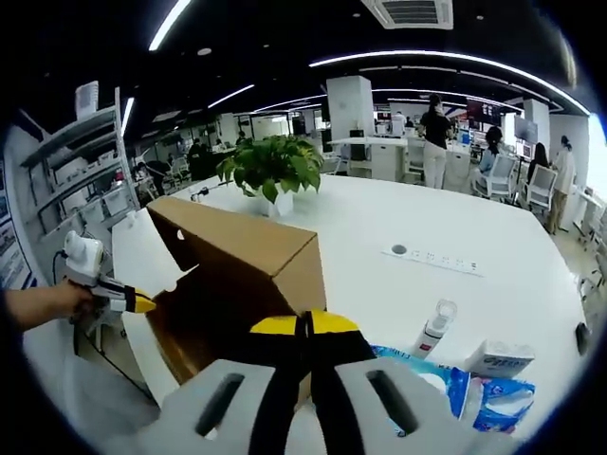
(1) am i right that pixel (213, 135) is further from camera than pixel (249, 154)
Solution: Yes.
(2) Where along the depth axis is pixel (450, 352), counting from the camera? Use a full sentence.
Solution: The depth of pixel (450, 352) is 20.6 cm.
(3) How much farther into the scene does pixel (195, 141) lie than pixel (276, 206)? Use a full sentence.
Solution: How much farther pixel (195, 141) is than pixel (276, 206) from the camera: 450.6 cm.
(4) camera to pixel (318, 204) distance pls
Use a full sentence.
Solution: In camera coordinates, pixel (318, 204) has a depth of 78.6 cm.
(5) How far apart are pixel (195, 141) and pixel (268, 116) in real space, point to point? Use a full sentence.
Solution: The actual distance between pixel (195, 141) and pixel (268, 116) is close to 245.6 cm.
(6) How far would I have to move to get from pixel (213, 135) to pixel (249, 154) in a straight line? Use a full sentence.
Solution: The direct distance between pixel (213, 135) and pixel (249, 154) works out to 617.8 cm.
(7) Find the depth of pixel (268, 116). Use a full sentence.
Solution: From where the picture was taken, pixel (268, 116) is about 560.1 cm away.
